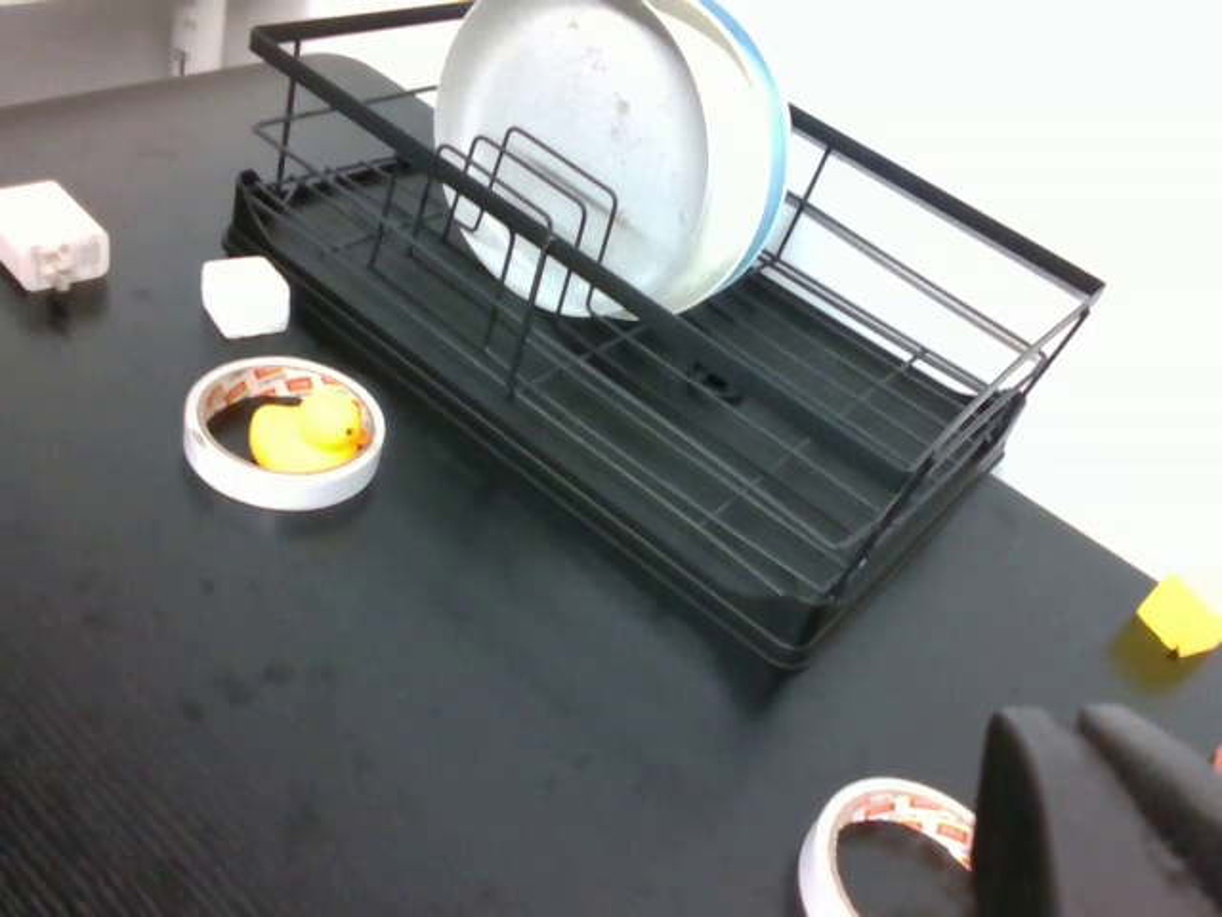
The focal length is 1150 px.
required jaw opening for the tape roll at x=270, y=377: 9.0cm
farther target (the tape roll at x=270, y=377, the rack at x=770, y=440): the rack
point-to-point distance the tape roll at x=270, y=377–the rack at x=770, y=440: 28.3cm
